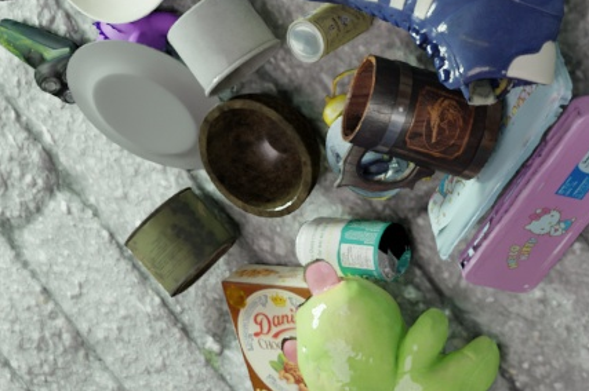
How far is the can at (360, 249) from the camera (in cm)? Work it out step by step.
Endpoints: (295, 240), (412, 255)
Physical size: about 11.0 cm
Size in pixels = sqrt((412 - 295)^2 + (255 - 240)^2) = 118 px
Focal length: about 1270 px
Distance = focal length * physical size / size in pixels = 1270 * 11.0 / 118 = 118.4 cm
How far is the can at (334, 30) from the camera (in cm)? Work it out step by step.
Endpoints: (293, 56), (366, 13)
Physical size: about 7.2 cm
Size in pixels = sqrt((366 - 293)^2 + (56 - 13)^2) = 85 px
Distance = focal length * physical size / size in pixels = 1270 * 7.2 / 85 = 107.6 cm
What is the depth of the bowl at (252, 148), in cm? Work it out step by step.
Endpoints: (260, 94), (260, 217)
Physical size: about 11.5 cm
Size in pixels = 217 - 94 = 123 px
Distance = focal length * physical size / size in pixels = 1270 * 11.5 / 123 = 118.7 cm
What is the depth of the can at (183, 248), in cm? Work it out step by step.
Endpoints: (146, 272), (219, 203)
Physical size: about 10.1 cm
Size in pixels = sqrt((219 - 146)^2 + (272 - 203)^2) = 100 px
Distance = focal length * physical size / size in pixels = 1270 * 10.1 / 100 = 128.3 cm
